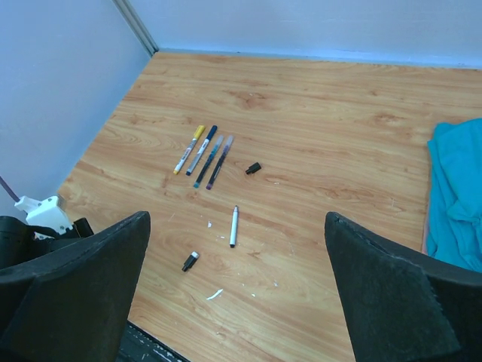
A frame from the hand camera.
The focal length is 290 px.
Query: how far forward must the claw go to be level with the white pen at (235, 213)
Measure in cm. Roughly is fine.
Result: 25 centimeters
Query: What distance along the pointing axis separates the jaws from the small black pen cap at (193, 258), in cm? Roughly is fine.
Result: 17 centimeters
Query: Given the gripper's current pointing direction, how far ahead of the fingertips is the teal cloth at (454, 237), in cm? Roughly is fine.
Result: 13 centimeters
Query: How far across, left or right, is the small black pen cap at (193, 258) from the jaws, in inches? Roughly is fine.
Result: left: 3 inches
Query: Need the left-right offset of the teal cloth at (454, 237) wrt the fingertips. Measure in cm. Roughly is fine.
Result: right: 32 centimeters
